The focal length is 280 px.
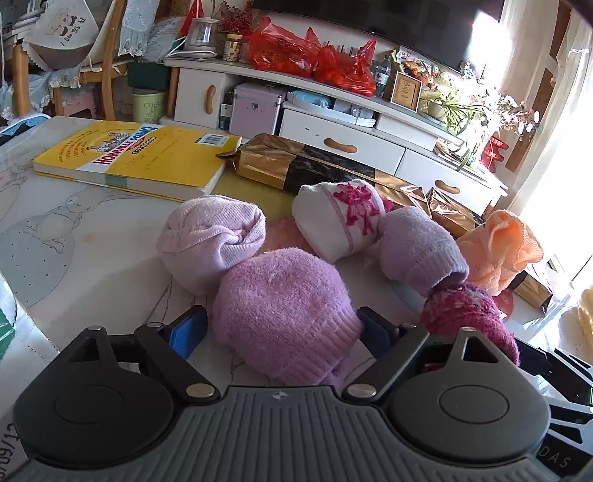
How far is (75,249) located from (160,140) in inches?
7.20

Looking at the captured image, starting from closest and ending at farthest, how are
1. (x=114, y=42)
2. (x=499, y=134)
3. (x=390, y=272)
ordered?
(x=390, y=272)
(x=114, y=42)
(x=499, y=134)

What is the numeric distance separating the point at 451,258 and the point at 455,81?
56.64 inches

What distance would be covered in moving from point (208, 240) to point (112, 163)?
193 millimetres

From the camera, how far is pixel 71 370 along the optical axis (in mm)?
55

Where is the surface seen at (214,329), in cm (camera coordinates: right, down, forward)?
(-3.5, 4.3, 13.3)

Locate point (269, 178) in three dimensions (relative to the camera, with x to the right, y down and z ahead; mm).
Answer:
(-13, -66, 276)

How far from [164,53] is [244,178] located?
138.0cm

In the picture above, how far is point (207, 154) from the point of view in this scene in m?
0.290

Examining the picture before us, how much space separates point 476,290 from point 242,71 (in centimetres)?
118.9

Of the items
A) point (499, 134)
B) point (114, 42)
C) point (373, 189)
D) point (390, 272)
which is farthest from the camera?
point (499, 134)

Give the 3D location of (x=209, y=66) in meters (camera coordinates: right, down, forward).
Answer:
(-0.326, -0.792, 1.016)

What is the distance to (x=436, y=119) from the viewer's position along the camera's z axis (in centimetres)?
106.7

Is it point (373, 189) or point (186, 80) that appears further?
point (186, 80)

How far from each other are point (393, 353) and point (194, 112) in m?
1.375

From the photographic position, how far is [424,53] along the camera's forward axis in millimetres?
976

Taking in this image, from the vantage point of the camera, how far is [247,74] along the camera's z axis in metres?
1.009

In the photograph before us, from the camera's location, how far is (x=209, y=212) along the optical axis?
150mm

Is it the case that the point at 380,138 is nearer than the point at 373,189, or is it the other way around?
the point at 373,189

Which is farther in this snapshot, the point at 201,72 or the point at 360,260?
the point at 201,72

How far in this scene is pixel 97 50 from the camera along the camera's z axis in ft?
2.851

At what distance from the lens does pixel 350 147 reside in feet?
3.657

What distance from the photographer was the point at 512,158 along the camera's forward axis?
3.698 ft
